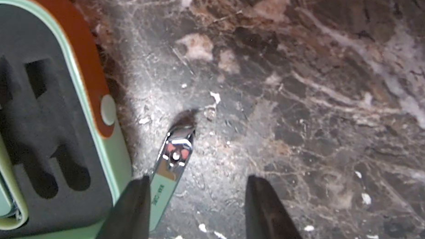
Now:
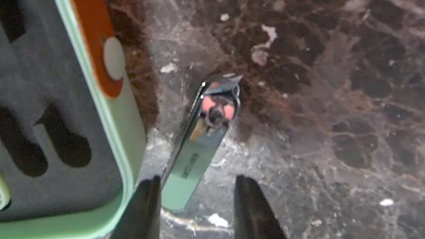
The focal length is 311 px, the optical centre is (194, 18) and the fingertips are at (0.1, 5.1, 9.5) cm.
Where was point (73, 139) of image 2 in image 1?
[77, 169]
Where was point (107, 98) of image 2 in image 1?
[102, 138]
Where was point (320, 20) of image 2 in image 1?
[250, 89]
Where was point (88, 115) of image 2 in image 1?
[89, 150]
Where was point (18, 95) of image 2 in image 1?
[38, 136]
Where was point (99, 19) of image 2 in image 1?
[98, 82]
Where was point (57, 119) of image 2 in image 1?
[66, 153]
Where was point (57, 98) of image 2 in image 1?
[67, 137]
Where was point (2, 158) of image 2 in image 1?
[25, 184]
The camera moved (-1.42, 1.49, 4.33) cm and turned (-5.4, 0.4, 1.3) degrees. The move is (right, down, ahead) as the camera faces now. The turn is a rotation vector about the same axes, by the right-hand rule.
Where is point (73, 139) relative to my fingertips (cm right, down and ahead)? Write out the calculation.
Match in image 1: (77, 169)
Lens distortion: small
Without the rotation = (77, 169) rotated by (5.4, -0.4, -1.3) degrees = (82, 137)
Parallax in x = 82 - 73 = 9 px, too small to triangulate
Depth ≈ 10.1 cm
Right of the camera ≈ -3.9 cm
Down from the camera ≈ 3.7 cm
From the fingertips = (right, down, depth) - fingertips = (-3.9, 3.7, 10.1) - (0.1, 5.1, 9.5) = (-4.0, -1.4, 0.6) cm
Between the fingers? maybe
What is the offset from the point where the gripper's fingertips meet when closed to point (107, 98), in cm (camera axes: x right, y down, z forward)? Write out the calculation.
Match in image 1: (102, 138)
Lens distortion: small, but non-square pixels can throw off triangulation
Depth ≈ 8.4 cm
Right of the camera ≈ -2.4 cm
Down from the camera ≈ 2.0 cm
From the fingertips = (right, down, depth) - fingertips = (-2.4, 2.0, 8.4) - (0.1, 5.1, 9.5) = (-2.5, -3.1, -1.1) cm
Between the fingers? no
